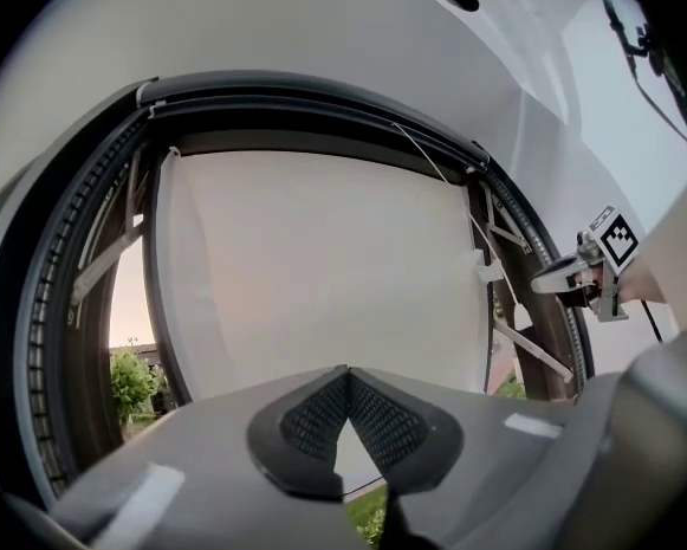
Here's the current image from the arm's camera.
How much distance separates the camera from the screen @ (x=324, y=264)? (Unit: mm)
313

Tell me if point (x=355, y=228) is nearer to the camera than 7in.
no

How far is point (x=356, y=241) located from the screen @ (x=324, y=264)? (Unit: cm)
7.8

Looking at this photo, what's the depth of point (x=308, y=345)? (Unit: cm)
29.3

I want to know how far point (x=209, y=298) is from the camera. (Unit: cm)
23.7

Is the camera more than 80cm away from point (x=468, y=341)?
no

